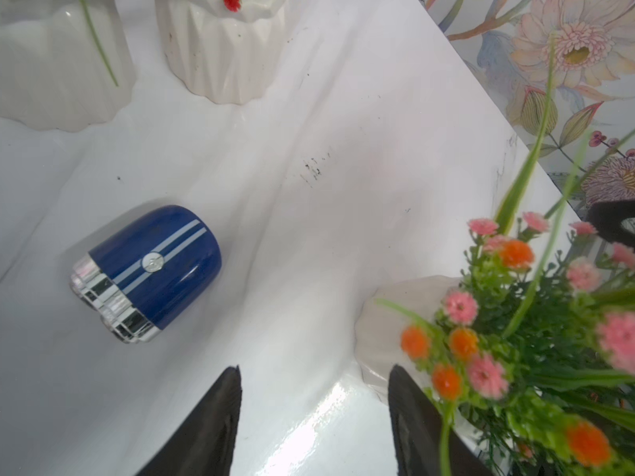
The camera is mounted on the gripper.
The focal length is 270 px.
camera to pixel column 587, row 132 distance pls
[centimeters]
36.5
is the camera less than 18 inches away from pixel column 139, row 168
Yep.
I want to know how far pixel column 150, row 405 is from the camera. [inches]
6.2
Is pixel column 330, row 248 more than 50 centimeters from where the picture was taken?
Nope.
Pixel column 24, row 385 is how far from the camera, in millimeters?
140
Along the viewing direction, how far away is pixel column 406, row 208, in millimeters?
258
